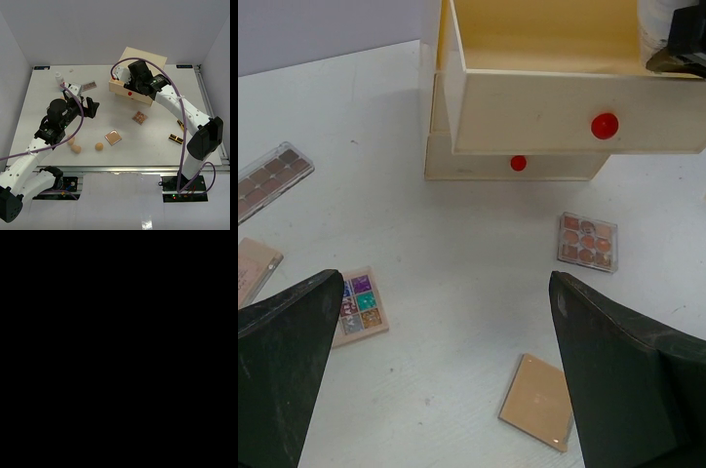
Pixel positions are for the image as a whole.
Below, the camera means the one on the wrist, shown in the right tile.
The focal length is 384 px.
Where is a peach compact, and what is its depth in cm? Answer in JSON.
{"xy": [540, 400], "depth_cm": 36.6}
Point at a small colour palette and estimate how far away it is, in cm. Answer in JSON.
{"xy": [359, 306], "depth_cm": 39.1}
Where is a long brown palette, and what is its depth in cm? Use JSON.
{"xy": [253, 188], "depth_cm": 43.9}
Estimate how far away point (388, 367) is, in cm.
36.9
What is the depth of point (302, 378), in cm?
11.5
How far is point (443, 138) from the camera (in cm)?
41.9
